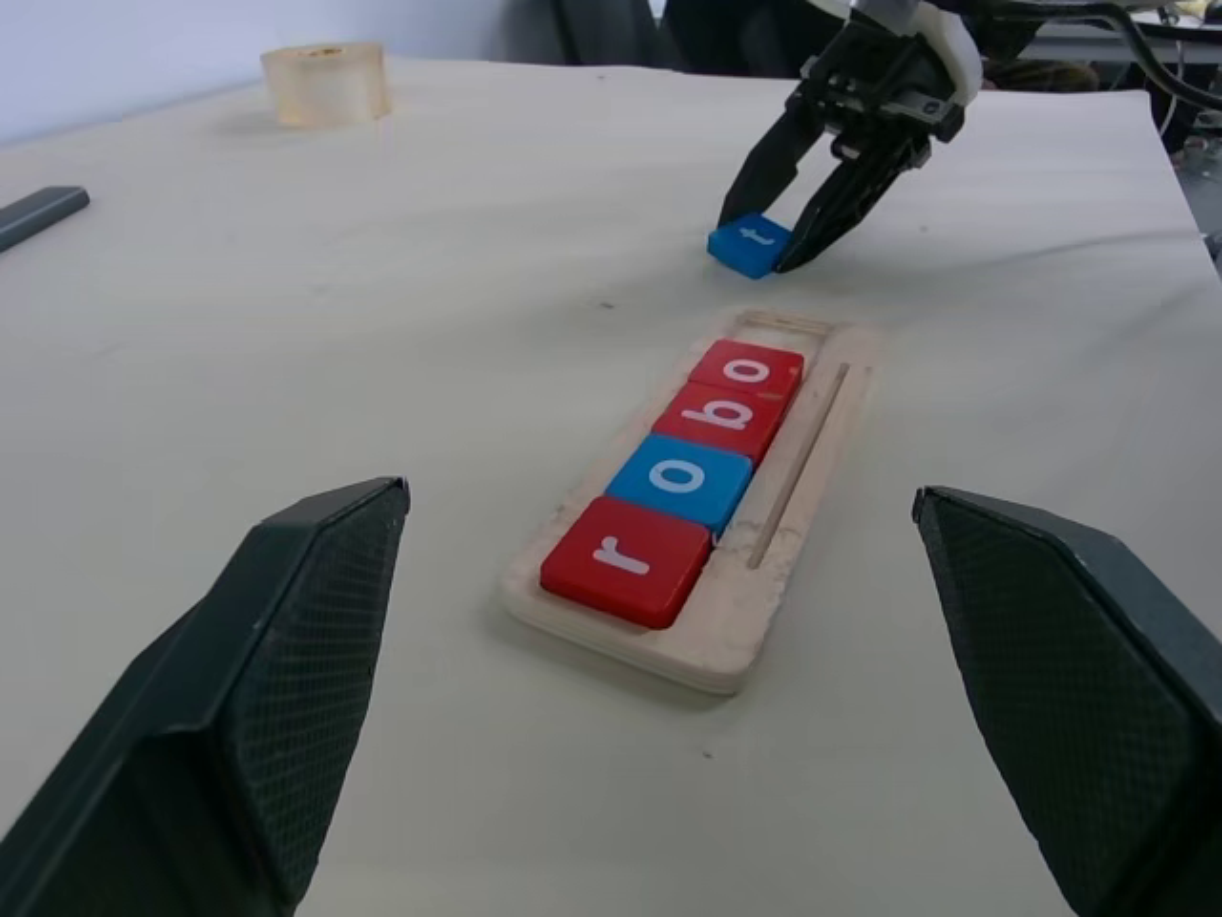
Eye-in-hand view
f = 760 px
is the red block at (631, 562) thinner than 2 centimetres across no
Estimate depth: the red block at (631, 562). ~18.3 centimetres
